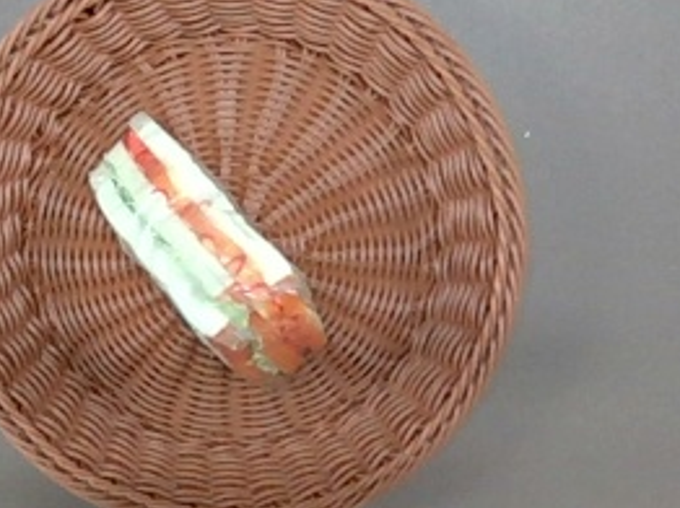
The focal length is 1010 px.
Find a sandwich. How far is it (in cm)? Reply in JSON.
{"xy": [203, 244], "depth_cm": 44.1}
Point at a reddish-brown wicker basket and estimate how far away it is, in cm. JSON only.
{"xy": [16, 333], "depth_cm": 53.1}
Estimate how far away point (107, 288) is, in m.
0.54
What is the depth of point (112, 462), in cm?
53.2
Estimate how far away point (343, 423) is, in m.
0.54
